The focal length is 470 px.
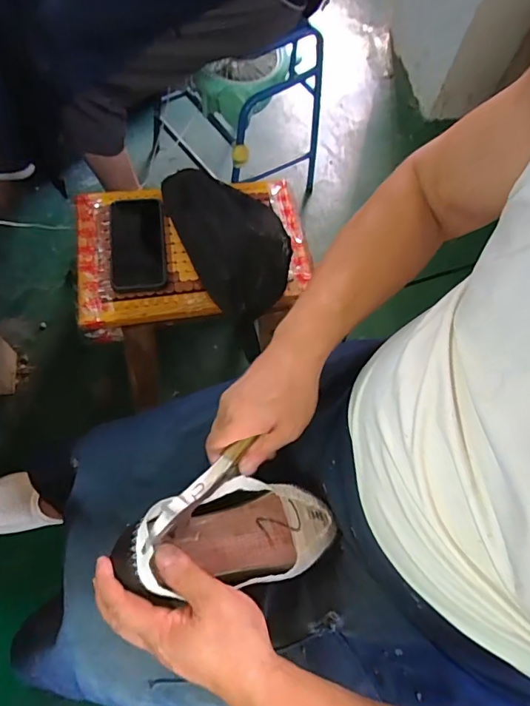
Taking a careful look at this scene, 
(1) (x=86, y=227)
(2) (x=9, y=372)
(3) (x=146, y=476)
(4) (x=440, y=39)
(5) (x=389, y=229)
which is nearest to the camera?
(5) (x=389, y=229)

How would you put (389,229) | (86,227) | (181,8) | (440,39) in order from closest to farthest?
(389,229)
(86,227)
(181,8)
(440,39)

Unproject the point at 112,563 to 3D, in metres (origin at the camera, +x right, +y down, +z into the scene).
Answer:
(-0.120, 0.166, 0.368)

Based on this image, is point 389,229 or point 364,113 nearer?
point 389,229

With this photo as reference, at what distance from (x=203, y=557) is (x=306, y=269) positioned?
46.2 cm

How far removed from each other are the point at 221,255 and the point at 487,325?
40.8 centimetres

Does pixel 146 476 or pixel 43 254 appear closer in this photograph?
pixel 146 476

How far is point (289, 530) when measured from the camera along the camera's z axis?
42.6 centimetres

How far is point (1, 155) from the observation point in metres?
1.104

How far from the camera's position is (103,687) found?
469 mm

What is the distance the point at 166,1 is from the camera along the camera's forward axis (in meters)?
0.803

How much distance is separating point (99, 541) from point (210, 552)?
19.7cm

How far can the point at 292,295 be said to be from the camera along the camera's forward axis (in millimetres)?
693

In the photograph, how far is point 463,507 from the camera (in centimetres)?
29.7

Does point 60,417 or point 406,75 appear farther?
point 406,75

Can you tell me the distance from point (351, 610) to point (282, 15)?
1023 mm

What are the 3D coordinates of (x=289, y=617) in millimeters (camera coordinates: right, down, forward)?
(22, 239, 420)

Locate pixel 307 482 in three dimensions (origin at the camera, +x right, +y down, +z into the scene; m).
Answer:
(0.045, 0.137, 0.494)

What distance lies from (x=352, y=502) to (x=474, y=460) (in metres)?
0.178

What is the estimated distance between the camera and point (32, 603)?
892 mm

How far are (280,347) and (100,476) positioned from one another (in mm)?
282

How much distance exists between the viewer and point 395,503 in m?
0.346

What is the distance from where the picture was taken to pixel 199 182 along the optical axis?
0.745m
